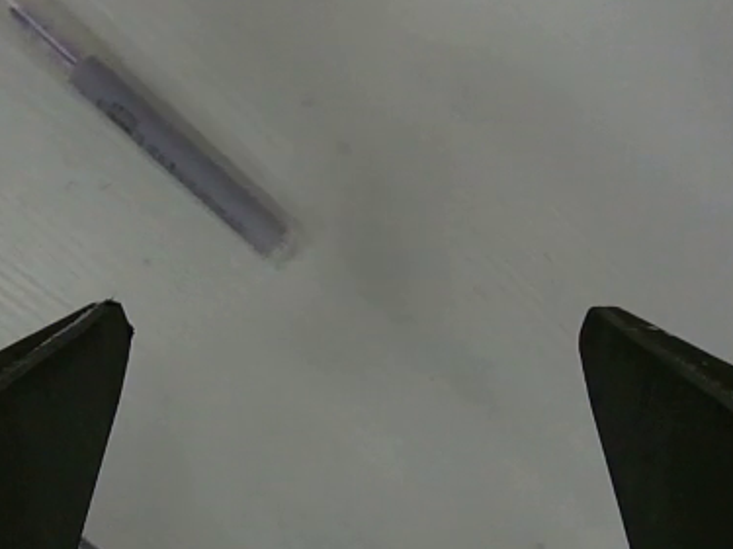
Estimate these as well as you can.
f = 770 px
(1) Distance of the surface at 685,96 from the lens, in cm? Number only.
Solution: 23.3
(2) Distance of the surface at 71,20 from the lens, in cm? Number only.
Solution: 22.0
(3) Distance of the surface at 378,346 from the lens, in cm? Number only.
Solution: 23.9
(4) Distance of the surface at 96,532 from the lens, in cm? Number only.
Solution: 24.4
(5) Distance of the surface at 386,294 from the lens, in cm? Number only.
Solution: 23.7
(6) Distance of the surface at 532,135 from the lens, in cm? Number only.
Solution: 23.2
